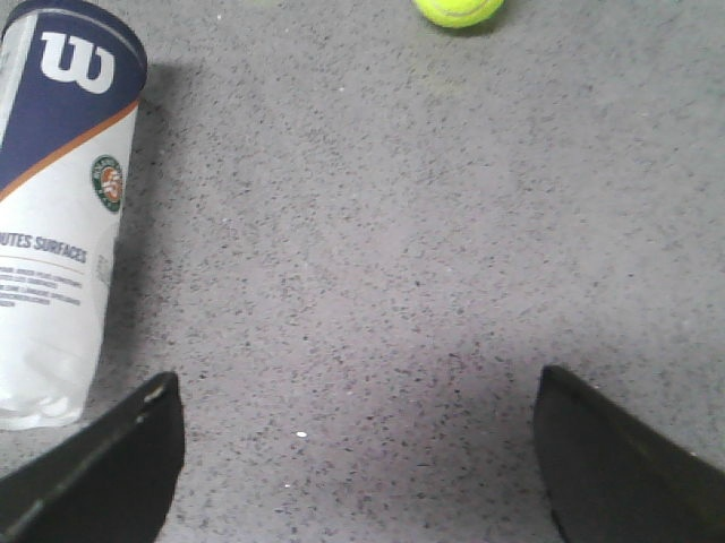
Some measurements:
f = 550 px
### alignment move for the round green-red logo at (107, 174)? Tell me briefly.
Just 13.5 cm to the left and 0.9 cm up.

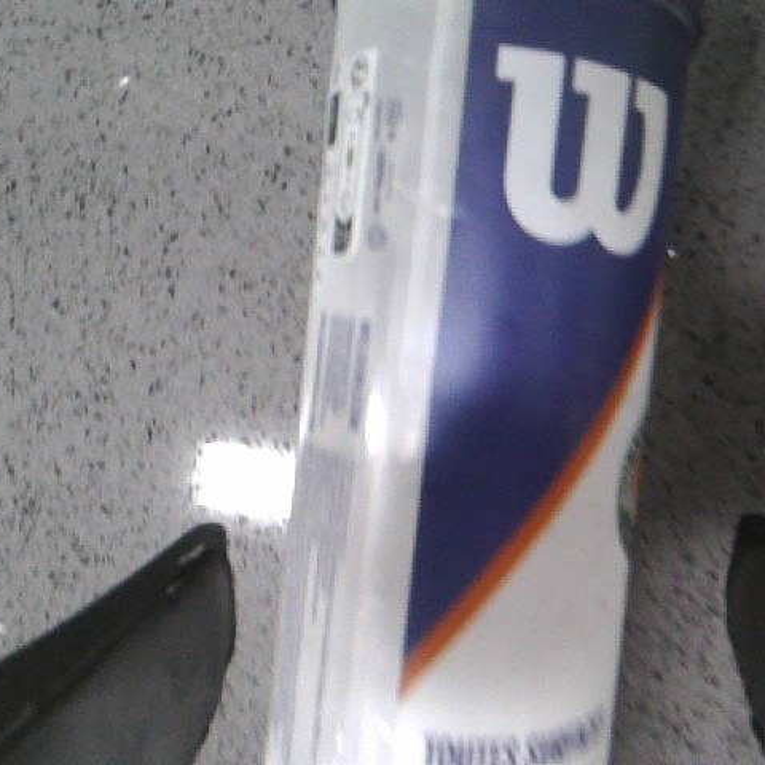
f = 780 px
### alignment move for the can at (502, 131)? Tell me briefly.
Just 0.1 cm to the right and 6.3 cm up.

